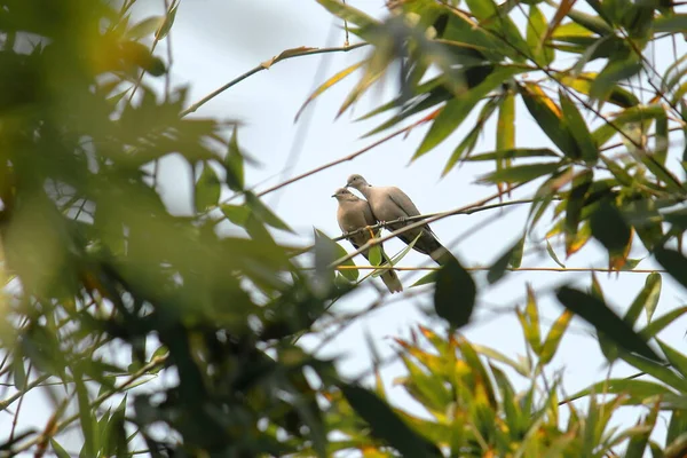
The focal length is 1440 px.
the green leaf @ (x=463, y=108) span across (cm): 3
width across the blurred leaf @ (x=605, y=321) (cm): 3
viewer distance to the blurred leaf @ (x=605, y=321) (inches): 69
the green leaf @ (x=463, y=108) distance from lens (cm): 233
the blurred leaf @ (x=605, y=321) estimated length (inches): 6
